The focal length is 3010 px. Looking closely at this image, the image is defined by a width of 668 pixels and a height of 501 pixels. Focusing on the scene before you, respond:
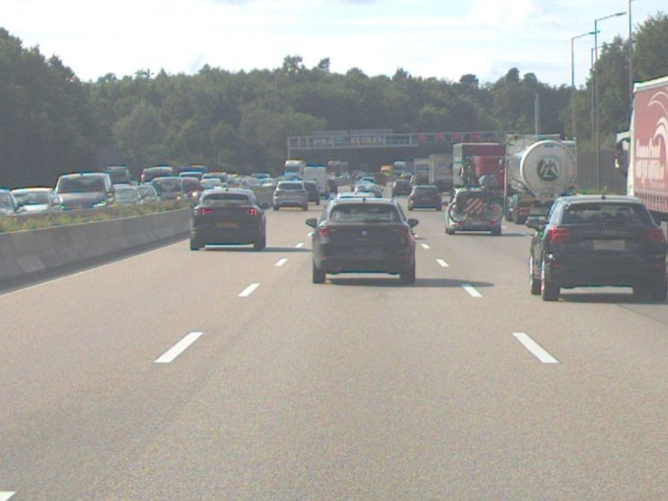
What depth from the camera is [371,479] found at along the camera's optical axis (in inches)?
636

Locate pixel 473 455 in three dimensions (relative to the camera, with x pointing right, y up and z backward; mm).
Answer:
(811, -1189, -17509)

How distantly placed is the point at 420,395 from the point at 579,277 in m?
19.5

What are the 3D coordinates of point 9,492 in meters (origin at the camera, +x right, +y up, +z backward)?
(-1.64, -1.22, -15.25)

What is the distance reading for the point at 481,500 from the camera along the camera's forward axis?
15.1m

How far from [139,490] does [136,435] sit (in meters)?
3.43

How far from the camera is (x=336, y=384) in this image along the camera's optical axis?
23894mm

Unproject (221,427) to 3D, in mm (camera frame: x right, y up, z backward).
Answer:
(-726, -1141, -19510)

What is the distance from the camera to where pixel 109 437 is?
18.7 meters

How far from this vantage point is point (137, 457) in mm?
17279

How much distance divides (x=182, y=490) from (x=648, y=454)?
3.25 meters

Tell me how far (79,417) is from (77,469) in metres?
3.86

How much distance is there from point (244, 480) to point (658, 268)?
25157 millimetres

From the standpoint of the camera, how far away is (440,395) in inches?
896

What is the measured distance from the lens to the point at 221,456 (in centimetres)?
1738

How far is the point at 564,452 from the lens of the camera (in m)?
17.7

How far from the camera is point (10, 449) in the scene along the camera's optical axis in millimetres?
17824
